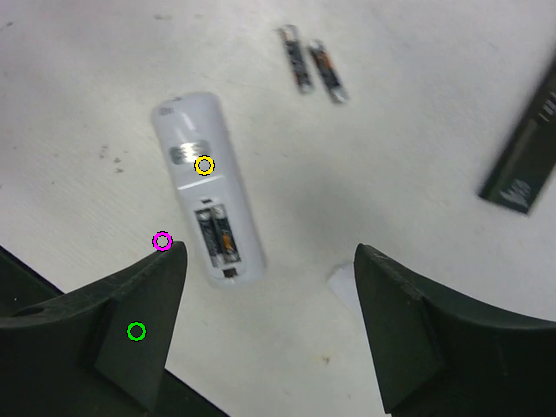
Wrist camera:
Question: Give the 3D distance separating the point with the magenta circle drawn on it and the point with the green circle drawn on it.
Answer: Roughly 6.9 inches.

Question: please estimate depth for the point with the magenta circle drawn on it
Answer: Roughly 10.4 inches.

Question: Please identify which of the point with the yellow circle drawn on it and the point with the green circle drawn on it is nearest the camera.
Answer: The point with the green circle drawn on it.

